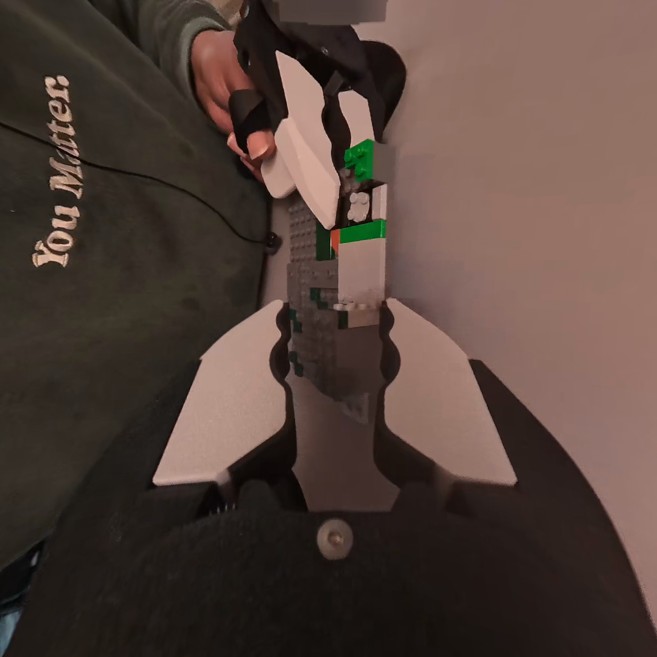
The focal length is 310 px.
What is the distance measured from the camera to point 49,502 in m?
0.19

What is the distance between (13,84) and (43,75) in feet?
0.06

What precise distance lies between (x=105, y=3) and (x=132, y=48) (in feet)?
0.27

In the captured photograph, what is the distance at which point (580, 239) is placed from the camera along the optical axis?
15.7cm

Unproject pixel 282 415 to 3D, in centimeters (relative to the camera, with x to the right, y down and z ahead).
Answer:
(-1.1, 2.1, 7.6)

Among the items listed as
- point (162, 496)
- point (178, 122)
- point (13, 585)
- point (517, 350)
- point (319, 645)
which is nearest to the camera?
point (319, 645)

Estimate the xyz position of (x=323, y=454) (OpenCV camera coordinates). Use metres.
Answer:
(-0.004, 0.096, 0.238)

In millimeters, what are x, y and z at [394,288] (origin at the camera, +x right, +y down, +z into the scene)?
(48, -30, 222)

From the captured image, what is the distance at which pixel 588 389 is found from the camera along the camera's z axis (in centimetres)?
14.7

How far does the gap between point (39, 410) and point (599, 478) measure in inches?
11.47

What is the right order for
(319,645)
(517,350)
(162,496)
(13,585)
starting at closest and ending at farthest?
(319,645) < (162,496) < (517,350) < (13,585)

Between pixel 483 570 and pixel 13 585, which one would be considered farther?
pixel 13 585

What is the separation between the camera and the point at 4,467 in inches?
6.70

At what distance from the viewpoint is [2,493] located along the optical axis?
17.1 cm

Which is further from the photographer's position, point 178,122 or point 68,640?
point 178,122

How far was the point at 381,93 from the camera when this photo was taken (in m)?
0.24

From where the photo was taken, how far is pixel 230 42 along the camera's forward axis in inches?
7.66

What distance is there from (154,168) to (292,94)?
135 millimetres

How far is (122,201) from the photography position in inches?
8.42

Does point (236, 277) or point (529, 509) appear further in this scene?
point (236, 277)

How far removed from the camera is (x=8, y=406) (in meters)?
0.17

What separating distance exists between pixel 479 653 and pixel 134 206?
27.1cm

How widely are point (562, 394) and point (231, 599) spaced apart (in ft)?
0.56
